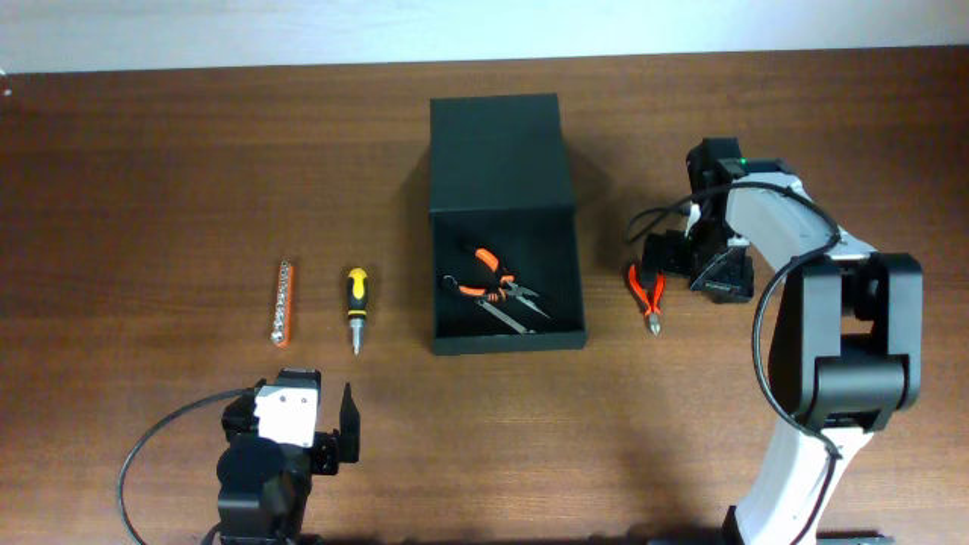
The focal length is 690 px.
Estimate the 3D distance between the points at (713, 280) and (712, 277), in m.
0.004
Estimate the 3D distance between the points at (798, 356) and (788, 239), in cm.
11.4
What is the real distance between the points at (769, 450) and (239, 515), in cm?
47.0
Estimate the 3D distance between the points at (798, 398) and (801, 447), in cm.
6.5
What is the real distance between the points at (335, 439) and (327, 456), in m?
0.029
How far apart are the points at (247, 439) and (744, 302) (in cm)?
60.3
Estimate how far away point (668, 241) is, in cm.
87.9
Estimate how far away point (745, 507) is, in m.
0.680
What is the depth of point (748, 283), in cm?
87.6
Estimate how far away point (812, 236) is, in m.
0.566
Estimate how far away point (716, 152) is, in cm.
79.2
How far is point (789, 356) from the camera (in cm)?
53.6
